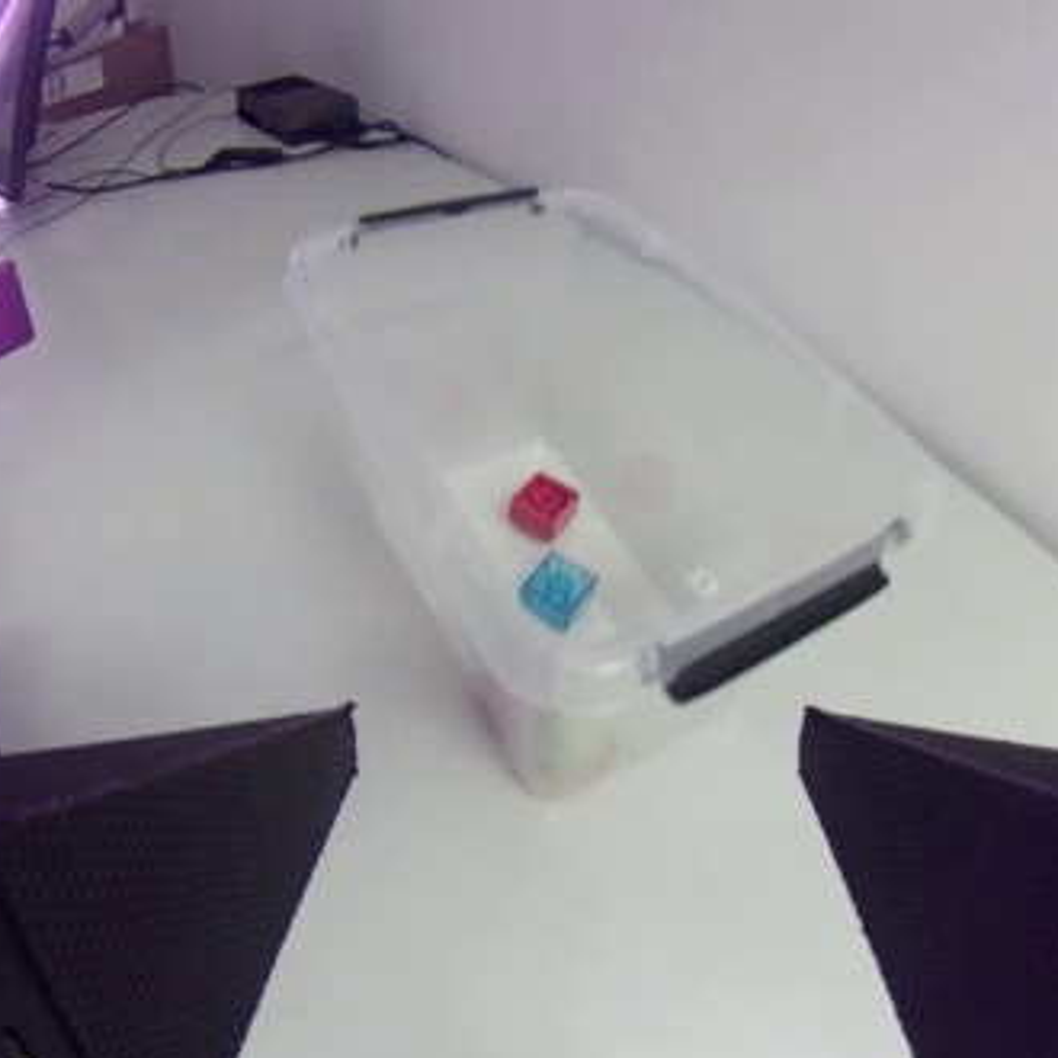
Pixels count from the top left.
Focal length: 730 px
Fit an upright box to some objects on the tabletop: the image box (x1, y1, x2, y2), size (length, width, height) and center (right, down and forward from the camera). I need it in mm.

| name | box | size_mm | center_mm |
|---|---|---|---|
| clear plastic bin | [289, 189, 936, 795] | [293, 200, 179] | [14, -16, 357] |

